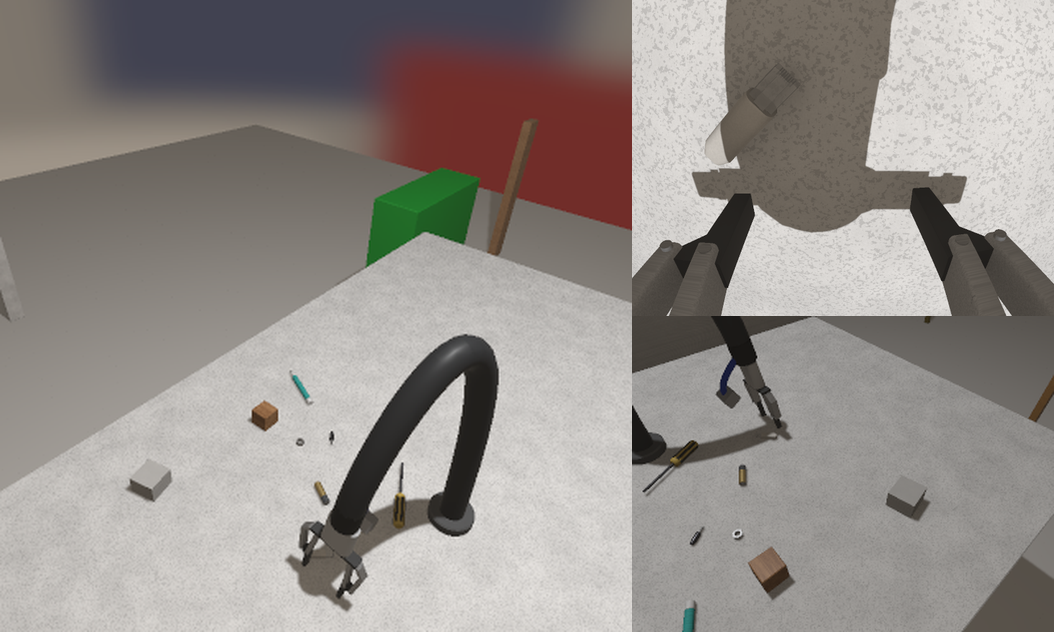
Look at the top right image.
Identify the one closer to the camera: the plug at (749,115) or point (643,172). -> plug at (749,115)
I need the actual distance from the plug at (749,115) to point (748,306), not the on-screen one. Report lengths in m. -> 0.180
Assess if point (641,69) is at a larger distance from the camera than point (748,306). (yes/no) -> No
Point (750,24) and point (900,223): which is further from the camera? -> point (900,223)
